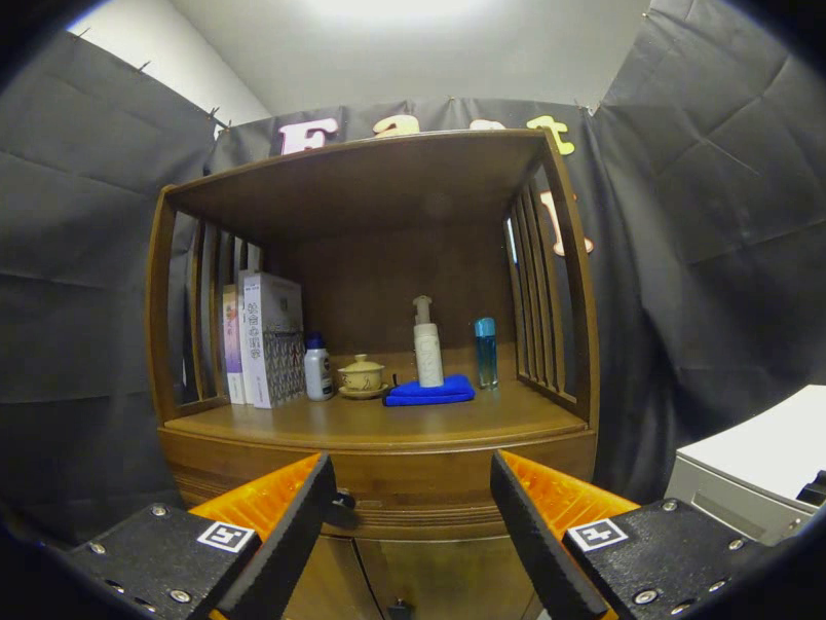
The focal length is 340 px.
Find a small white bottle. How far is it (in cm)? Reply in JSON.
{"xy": [317, 358], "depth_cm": 56.7}
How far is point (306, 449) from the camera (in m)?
0.322
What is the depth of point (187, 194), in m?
0.391
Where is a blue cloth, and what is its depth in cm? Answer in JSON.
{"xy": [455, 391], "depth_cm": 50.3}
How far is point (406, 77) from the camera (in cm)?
183.3
